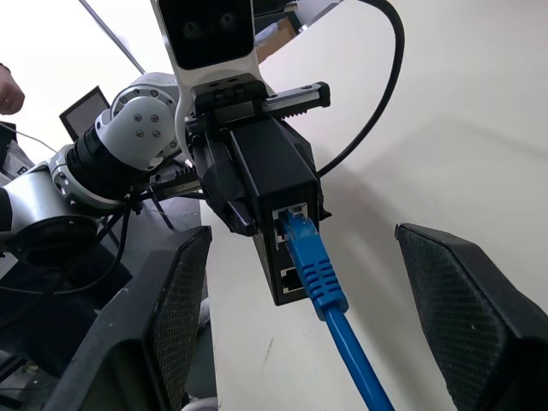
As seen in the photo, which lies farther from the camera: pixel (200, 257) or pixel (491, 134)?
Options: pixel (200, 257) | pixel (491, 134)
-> pixel (491, 134)
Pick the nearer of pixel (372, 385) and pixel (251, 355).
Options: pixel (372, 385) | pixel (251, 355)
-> pixel (372, 385)
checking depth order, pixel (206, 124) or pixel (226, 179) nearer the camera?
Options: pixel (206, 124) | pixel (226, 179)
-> pixel (226, 179)
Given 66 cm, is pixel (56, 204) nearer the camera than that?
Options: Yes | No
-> Yes
